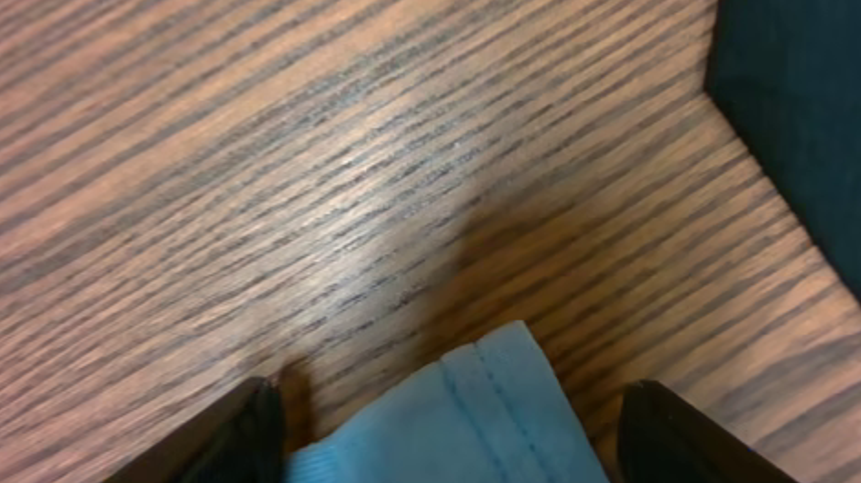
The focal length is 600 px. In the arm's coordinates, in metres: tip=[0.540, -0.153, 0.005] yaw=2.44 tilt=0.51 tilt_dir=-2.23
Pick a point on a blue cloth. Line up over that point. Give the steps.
Blue cloth: at (464, 450)
Where the gripper would land: (447, 411)
Error right in the image ≈ 0.003 m
Error up in the image ≈ -0.005 m
Image right, in the arm's axes = (cos(yaw), sin(yaw)) = (cos(2.44), sin(2.44)) = (-0.764, 0.645)
Image up, in the arm's axes = (-sin(yaw), cos(yaw)) = (-0.645, -0.764)
Move = error right * image right + error up * image up = 0.003 * (-0.764, 0.645) + (-0.005) * (-0.645, -0.764) = (0.001, 0.006) m
Target = tip + move = (0.540, -0.153) + (0.001, 0.006) = (0.541, -0.147) m
Length of the move = sqrt(0.001^2 + 0.006^2) = 0.006 m
Already lined up (within 0.02 m)? 0.006 < 0.02, so yes
